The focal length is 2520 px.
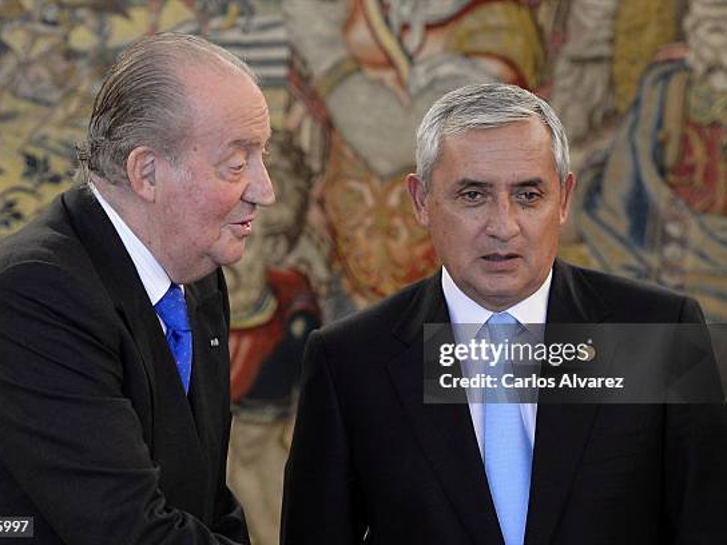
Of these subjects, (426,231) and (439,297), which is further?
(426,231)

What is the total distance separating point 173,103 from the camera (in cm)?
439

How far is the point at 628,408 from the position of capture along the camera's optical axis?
466 cm

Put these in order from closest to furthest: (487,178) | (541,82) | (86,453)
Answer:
(86,453), (487,178), (541,82)

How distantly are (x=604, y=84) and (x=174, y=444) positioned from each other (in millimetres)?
3551

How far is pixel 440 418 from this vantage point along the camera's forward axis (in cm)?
476

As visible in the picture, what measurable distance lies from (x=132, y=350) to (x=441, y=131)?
0.91 m

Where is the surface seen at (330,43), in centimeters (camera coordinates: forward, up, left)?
(770, 70, 10)

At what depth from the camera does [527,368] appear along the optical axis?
15.8 ft

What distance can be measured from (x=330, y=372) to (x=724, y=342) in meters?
3.06

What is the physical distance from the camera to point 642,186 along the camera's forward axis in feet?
25.4

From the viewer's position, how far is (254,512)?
7.80 m

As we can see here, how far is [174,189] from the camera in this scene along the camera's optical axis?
14.6ft

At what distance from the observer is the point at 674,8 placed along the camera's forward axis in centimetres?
763

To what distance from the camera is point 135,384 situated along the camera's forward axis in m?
4.29

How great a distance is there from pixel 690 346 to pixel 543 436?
1.30ft

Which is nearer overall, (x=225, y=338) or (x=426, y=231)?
(x=225, y=338)

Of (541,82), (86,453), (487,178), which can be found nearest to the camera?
(86,453)

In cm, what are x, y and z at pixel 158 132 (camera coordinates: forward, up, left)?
(441, 24, 36)

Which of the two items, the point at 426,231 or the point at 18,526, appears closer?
the point at 18,526

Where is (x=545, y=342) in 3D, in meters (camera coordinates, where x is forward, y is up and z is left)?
(4.87, -0.14, -0.35)

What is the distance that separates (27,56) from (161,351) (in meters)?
3.23

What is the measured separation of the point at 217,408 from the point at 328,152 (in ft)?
9.80
